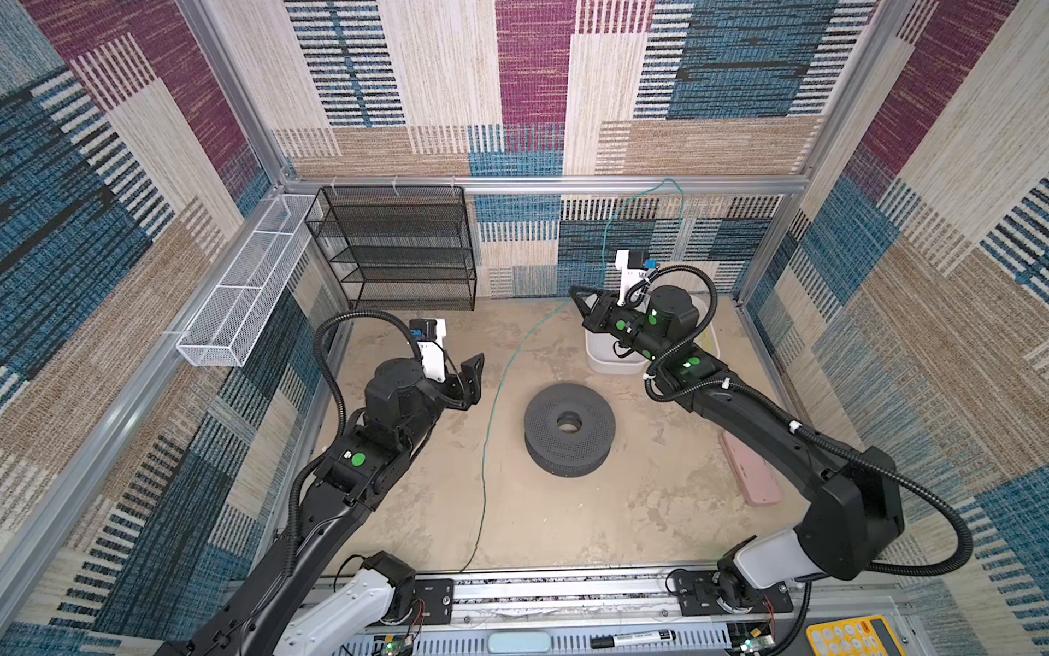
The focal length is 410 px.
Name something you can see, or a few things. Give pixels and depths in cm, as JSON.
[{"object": "black perforated cable spool", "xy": [583, 452], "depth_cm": 86.1}, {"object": "white wire mesh basket", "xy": [216, 336], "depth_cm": 70.2}, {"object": "black wire mesh shelf", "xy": [387, 248], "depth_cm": 112.7}]
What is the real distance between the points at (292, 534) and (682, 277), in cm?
114.4
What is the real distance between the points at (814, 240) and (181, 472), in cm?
134.5
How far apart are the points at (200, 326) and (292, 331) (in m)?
0.32
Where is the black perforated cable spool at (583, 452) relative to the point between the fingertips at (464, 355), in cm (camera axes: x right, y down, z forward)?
22.2, 20.7, 16.2
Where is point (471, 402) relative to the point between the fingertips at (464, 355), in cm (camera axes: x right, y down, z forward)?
2.3, 6.8, -7.3
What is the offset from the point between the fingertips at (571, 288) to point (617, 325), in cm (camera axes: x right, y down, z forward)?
6.5, 6.9, -7.8
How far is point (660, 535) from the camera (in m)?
0.82
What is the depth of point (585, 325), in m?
0.68
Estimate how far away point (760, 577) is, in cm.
61.4
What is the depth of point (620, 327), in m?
0.66
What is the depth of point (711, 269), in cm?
122.1
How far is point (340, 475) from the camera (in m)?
0.47
